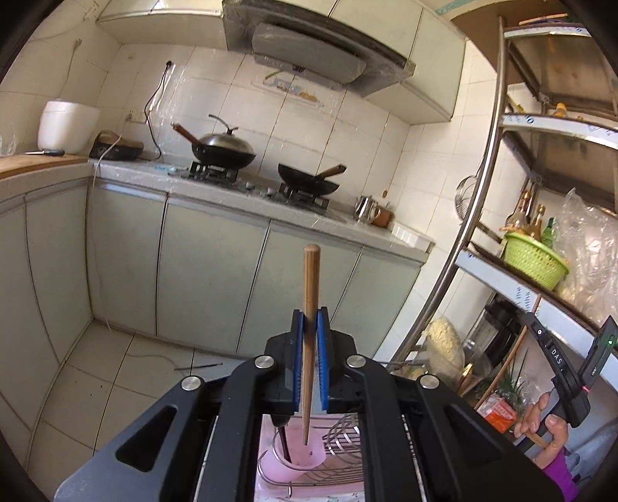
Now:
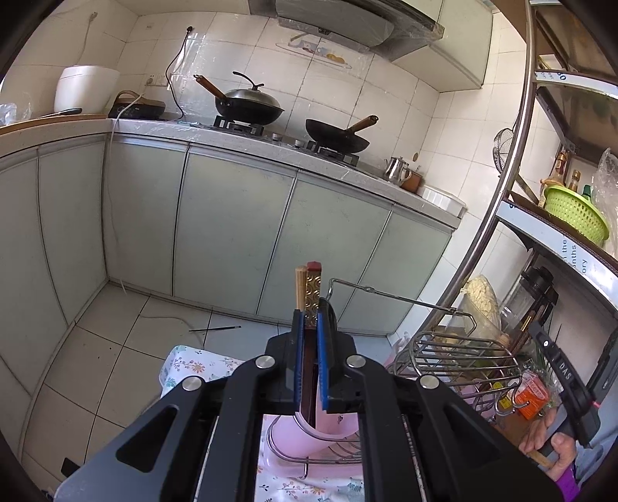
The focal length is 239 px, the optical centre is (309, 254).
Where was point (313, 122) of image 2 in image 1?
[284, 168]
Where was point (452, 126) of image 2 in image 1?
[421, 160]
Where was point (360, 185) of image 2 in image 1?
[330, 231]
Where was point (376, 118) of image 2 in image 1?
[344, 167]
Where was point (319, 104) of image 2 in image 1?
[291, 144]
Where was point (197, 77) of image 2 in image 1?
[174, 125]
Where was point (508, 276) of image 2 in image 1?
[473, 311]
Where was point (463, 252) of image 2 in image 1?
[431, 285]
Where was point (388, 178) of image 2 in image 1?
[358, 217]
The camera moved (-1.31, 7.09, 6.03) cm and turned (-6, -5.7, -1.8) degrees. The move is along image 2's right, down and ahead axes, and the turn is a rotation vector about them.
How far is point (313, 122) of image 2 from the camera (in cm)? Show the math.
Match in image 1: (284, 168)
Lens distortion: too large to triangulate
Depth ≈ 91.7 cm
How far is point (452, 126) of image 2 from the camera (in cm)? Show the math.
Match in image 1: (421, 160)
Lens distortion: too large to triangulate
Depth ≈ 103.3 cm
